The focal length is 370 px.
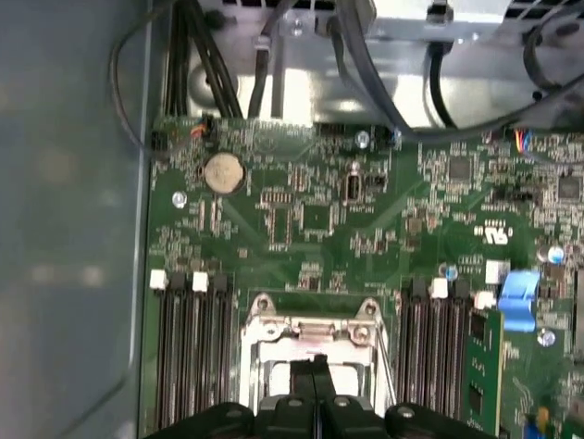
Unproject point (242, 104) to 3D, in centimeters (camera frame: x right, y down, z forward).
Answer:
(-2.8, -6.6, 21.1)

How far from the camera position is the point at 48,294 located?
11.9cm

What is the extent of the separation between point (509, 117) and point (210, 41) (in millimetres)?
161

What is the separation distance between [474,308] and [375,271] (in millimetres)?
50

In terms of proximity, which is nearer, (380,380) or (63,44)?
(63,44)

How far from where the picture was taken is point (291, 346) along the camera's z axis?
0.18 meters

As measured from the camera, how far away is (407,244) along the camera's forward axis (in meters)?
0.19

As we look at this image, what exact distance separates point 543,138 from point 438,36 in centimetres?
11.2

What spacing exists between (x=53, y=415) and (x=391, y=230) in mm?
163

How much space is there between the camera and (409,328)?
0.615ft

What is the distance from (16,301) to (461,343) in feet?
0.62

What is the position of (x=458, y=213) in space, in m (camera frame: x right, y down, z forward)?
(0.087, -0.003, 0.192)

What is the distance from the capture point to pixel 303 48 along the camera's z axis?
0.21m

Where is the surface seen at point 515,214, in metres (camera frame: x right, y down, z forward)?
(0.117, -0.003, 0.192)

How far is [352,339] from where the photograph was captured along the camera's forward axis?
18.5 centimetres

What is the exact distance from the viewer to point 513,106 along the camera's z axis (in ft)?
0.68

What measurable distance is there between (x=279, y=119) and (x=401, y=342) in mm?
131

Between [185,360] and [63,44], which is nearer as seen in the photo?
[63,44]

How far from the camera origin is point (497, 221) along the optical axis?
0.19 m

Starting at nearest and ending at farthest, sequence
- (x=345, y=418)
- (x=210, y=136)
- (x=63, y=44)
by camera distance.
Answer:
(x=345, y=418), (x=63, y=44), (x=210, y=136)

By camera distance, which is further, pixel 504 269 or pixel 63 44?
pixel 504 269

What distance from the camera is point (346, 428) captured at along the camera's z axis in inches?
3.69

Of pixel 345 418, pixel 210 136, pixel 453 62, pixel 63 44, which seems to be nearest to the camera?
pixel 345 418
